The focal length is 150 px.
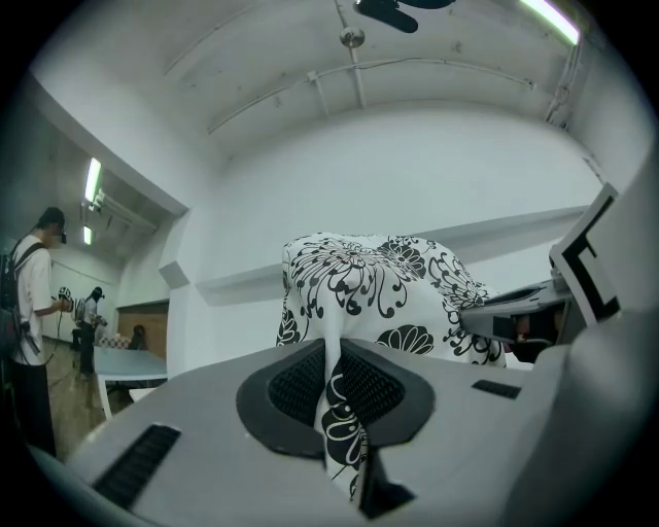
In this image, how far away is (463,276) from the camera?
6.22 inches

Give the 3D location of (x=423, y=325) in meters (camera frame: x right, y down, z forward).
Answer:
(0.086, 0.059, 0.126)

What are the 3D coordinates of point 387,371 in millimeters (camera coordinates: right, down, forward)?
(28, 53, 64)

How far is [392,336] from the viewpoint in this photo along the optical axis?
12.1cm

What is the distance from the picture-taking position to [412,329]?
12.3cm

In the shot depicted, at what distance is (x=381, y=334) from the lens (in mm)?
120

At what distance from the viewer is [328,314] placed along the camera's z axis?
0.11 metres

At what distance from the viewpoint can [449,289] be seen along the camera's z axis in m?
0.16

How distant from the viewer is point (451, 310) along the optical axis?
0.14 metres

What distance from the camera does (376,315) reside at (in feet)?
0.39

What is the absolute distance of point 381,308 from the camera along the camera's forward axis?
0.397ft
